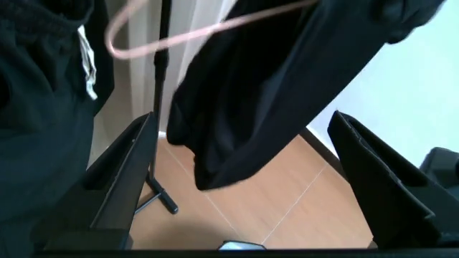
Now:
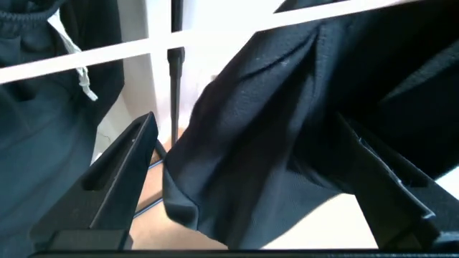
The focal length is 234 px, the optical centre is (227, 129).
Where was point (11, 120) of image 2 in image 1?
[44, 106]
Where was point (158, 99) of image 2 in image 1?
[131, 108]
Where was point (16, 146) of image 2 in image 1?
[44, 130]
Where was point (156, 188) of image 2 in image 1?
hidden
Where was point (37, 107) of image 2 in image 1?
[56, 99]
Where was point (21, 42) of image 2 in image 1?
[55, 43]
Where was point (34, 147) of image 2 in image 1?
[53, 134]
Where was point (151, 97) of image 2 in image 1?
[124, 106]
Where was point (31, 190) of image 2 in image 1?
[48, 175]
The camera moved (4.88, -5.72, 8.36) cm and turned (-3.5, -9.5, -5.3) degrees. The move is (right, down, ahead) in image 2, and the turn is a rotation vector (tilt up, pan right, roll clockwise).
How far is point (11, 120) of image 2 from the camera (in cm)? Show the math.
In image 1: (44, 106)
Lens distortion: small
Corrected for the turn = (44, 106) rotated by (3.5, 9.5, 5.3) degrees = (102, 81)
Shift in x = 102 - 11 = 91 px
Pixels from centre = 102 - 227 = -125 px
Depth = (focal length * move right - pixels from centre * move ahead) / shift = (234 * 4.88 - (-125) * 8.36) / 91 = (1141.92 - (-1045)) / 91 = 2186.92 / 91 = 24.0 cm
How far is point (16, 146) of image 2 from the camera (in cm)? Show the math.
In image 1: (44, 130)
Lens distortion: small
Corrected for the turn = (44, 130) rotated by (3.5, 9.5, 5.3) degrees = (100, 103)
Shift in x = 100 - 16 = 84 px
Pixels from centre = 100 - 227 = -127 px
Depth = (focal length * move right - pixels from centre * move ahead) / shift = (234 * 4.88 - (-127) * 8.36) / 84 = (1141.92 - (-1061.72)) / 84 = 2203.64 / 84 = 26.2 cm
